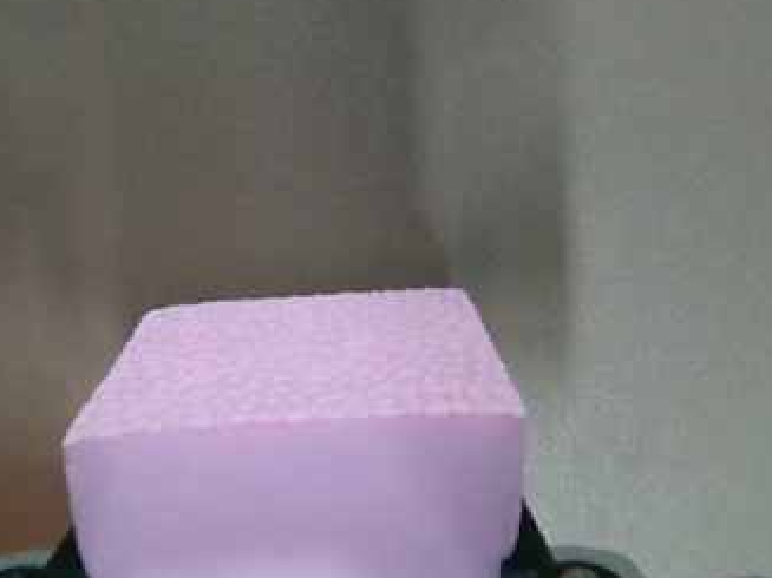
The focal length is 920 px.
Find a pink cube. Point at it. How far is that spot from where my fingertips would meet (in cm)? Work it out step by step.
Where the fingertips would meet: at (313, 489), depth ≈ 16.4 cm
Pink cube: at (291, 470), depth ≈ 11.5 cm
Forward = object depth - fingertip depth = 11.5 - 16.4 = -4.9 cm
Right of the fingertips ≈ 0.0 cm
Down from the fingertips ≈ -2.0 cm
Total distance = √(forward² + right² + down²) = √((-4.9)² + 0.0² + (-2.0)²) = 5.3 cm
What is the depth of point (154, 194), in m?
0.190
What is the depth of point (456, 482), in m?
0.117
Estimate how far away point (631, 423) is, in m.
0.189
